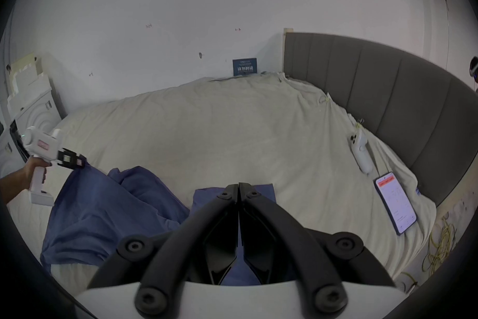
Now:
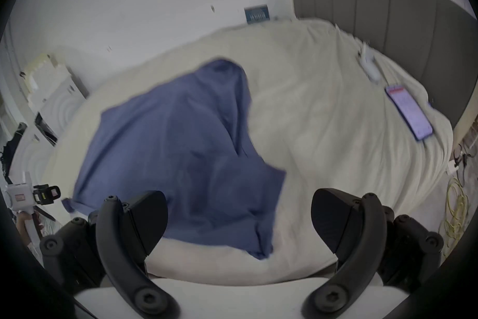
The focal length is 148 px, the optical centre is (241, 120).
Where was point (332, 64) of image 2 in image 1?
[323, 156]
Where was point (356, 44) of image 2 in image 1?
[349, 123]
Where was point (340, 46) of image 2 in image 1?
[332, 126]
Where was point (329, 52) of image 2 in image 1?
[320, 137]
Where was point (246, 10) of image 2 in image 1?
[234, 61]
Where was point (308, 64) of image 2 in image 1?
[296, 156]
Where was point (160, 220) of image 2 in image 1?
on the gripper
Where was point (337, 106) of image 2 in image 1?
[323, 218]
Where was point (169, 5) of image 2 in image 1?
[157, 43]
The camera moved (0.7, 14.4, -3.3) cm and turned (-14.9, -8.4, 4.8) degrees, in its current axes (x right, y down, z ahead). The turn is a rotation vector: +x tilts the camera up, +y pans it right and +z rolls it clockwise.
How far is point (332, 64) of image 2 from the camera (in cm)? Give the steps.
In image 1: (323, 156)
Lens distortion: too large to triangulate
Estimated depth ≈ 34.7 cm
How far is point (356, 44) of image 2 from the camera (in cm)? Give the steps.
In image 1: (349, 123)
Lens distortion: too large to triangulate
Estimated depth ≈ 37.1 cm
